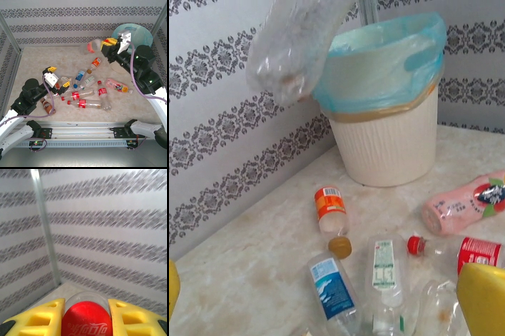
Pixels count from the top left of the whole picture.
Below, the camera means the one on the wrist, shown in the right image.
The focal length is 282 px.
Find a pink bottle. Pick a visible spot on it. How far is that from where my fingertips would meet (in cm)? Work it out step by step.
Where the fingertips would meet: at (318, 275), depth ≈ 9.4 cm
Pink bottle: at (474, 204), depth ≈ 45.8 cm
Ahead = object depth - fingertip depth = 45.8 - 9.4 = 36.4 cm
Right of the fingertips ≈ 26.1 cm
Down from the fingertips ≈ 1.6 cm
Total distance = √(ahead² + right² + down²) = √(36.4² + 26.1² + 1.6²) = 44.8 cm
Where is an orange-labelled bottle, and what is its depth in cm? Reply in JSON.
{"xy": [329, 206], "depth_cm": 53.7}
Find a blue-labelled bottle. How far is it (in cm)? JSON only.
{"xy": [333, 290], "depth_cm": 39.3}
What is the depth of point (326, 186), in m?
0.585
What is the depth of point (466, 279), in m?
0.089
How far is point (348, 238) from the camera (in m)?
0.538
